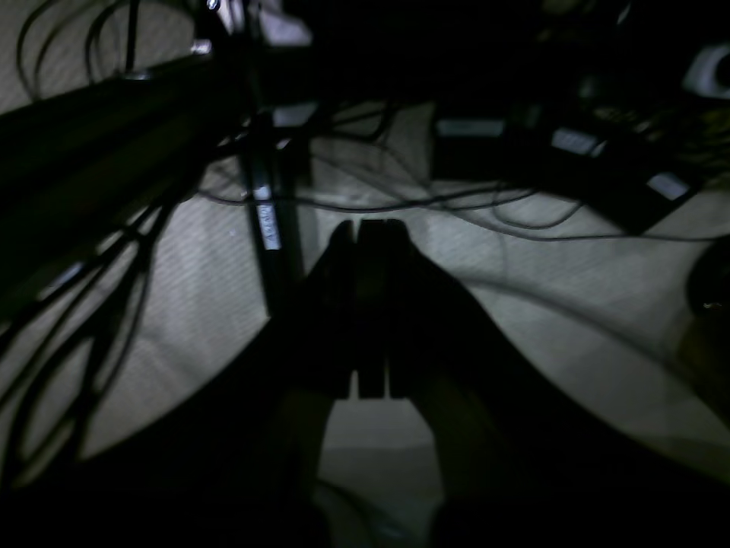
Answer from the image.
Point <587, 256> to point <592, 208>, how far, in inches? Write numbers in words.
Three inches.
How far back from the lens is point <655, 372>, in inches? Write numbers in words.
Twenty-four inches.
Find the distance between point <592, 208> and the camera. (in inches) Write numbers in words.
Nineteen inches.
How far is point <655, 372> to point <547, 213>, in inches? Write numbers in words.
Fourteen inches.
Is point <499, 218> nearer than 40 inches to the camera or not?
Yes.
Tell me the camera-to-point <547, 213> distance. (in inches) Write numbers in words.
Twenty inches.
